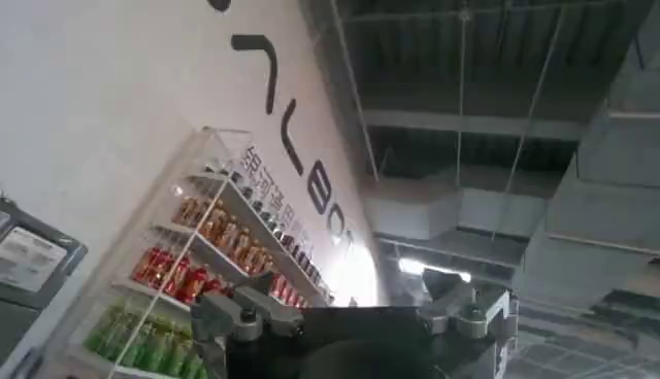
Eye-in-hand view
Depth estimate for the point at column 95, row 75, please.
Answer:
around 145.2 centimeters
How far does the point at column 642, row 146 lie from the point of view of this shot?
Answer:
around 250.2 centimeters
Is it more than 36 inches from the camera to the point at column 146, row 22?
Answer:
yes
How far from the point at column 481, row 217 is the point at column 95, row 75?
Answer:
around 481.2 centimeters
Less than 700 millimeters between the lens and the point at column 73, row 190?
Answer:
no
